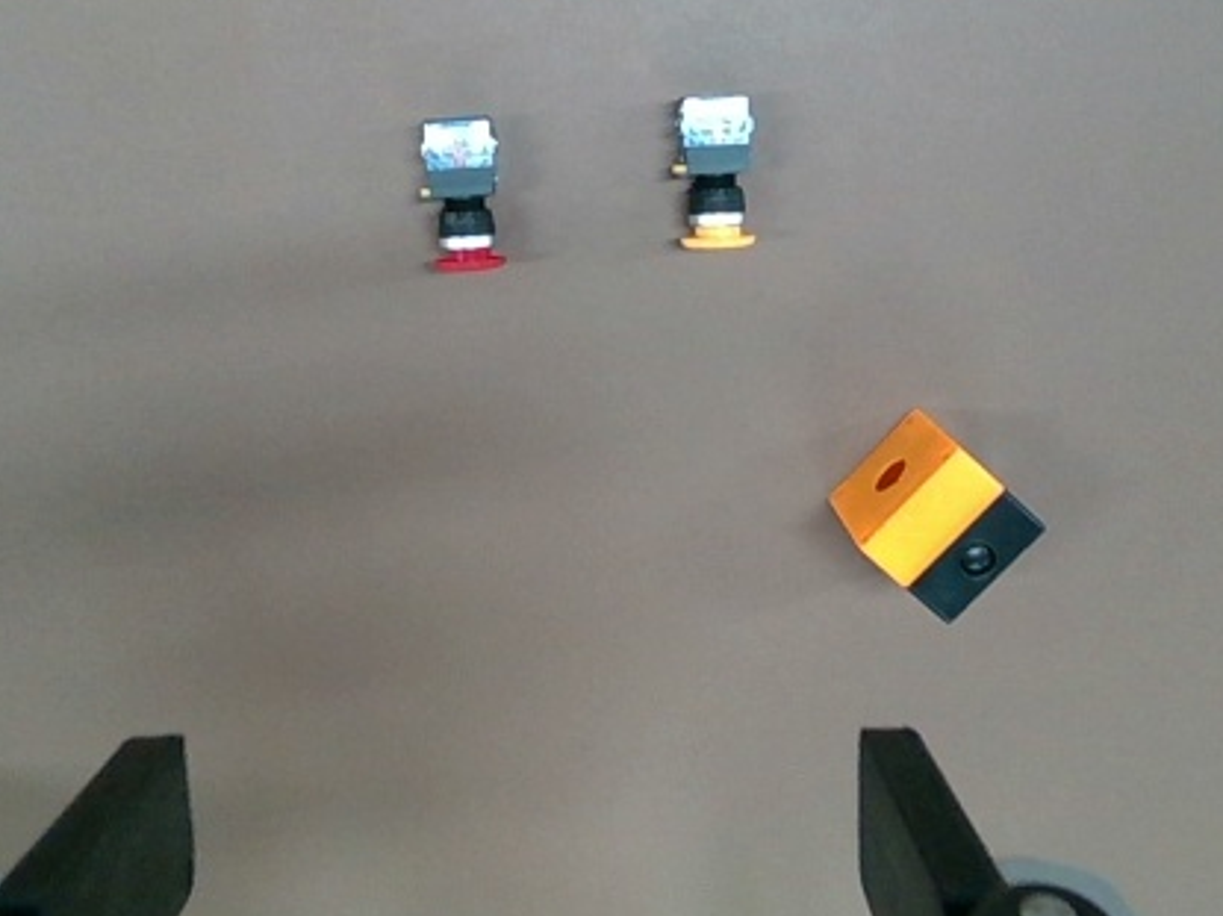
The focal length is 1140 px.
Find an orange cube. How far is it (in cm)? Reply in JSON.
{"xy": [932, 511], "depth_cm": 56.9}
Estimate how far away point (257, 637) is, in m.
0.65
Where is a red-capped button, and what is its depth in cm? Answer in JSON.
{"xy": [467, 192], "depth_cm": 57.6}
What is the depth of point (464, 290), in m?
0.61
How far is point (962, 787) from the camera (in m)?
0.69
